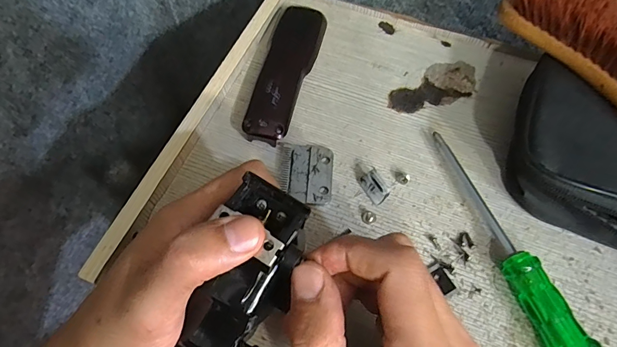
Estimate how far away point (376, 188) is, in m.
0.267
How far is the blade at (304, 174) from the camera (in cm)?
28.3
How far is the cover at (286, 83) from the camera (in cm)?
31.9
